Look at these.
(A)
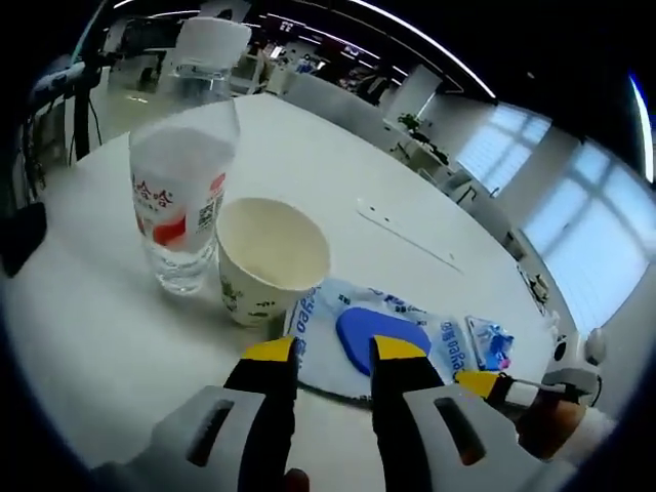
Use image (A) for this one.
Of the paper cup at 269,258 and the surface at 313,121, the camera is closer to the paper cup at 269,258.
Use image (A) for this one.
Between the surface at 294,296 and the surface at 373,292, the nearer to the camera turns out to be the surface at 294,296.
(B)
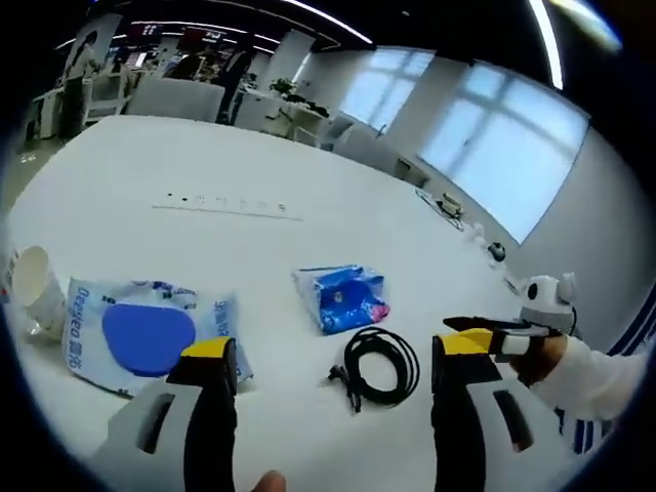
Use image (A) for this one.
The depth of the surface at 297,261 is 6 inches.
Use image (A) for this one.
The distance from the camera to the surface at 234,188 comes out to 10 inches.
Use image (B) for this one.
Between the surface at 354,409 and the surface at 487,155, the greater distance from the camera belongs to the surface at 487,155.
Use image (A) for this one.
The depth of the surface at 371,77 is 74 inches.
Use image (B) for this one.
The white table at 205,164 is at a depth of 17 inches.
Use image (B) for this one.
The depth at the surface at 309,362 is 9 inches.
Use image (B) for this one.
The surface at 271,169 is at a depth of 22 inches.
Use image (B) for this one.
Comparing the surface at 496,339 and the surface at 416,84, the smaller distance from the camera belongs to the surface at 496,339.
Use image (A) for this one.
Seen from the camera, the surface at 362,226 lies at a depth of 13 inches.
